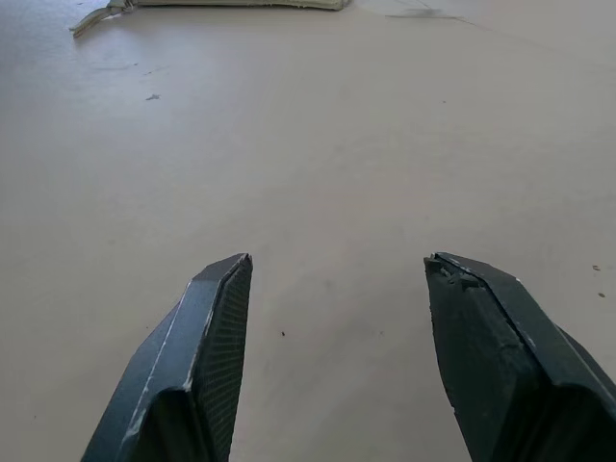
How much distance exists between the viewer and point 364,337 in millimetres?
119

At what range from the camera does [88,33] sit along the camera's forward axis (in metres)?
0.325

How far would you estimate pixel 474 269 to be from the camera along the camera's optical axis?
79 millimetres

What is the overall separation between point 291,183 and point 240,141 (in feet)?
0.149

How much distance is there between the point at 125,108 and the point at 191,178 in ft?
0.301

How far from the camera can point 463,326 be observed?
2.94 inches

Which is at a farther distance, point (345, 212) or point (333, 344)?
point (345, 212)

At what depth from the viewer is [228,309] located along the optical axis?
7.6 centimetres

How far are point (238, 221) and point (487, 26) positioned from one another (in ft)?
0.817

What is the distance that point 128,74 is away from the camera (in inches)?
10.57

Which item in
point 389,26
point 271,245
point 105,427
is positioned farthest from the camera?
point 389,26

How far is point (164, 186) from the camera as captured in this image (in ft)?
0.610

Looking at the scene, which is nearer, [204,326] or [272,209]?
[204,326]

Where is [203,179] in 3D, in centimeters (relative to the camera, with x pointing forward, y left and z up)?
(18.7, 4.9, 2.5)

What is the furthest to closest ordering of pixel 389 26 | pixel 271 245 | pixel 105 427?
pixel 389 26
pixel 271 245
pixel 105 427

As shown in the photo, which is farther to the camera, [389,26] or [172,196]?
[389,26]

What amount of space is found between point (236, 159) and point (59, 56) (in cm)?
21.7

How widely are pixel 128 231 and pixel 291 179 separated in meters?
0.078

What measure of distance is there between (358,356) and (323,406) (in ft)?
0.063

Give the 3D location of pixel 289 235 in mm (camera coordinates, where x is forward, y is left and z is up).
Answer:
(160, 6, -2)

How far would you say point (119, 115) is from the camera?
234mm

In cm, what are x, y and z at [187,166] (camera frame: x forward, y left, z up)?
(19.5, 5.9, 3.3)

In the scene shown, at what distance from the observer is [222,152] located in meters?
0.200
